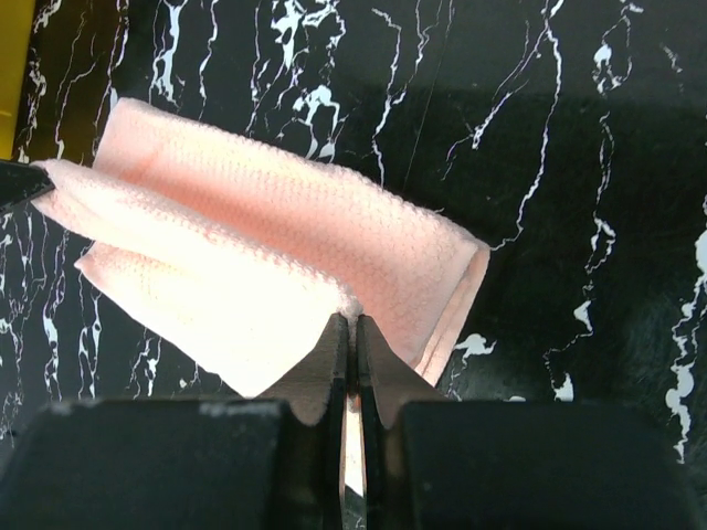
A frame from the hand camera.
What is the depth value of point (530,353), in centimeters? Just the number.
18.5

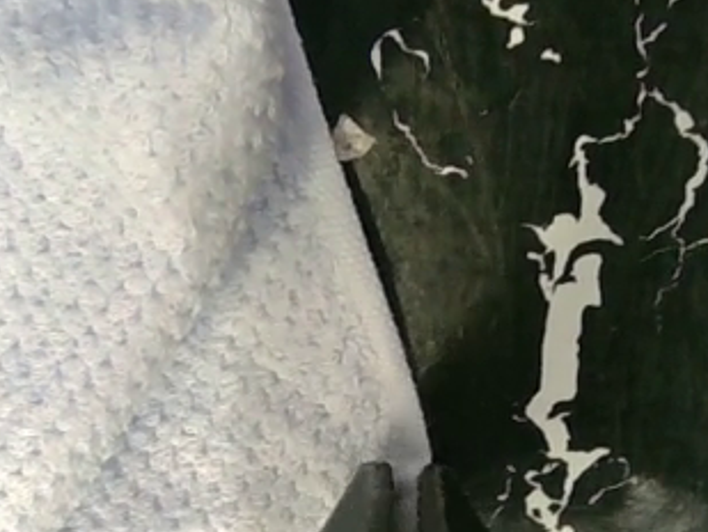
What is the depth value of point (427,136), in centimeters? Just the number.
13.3

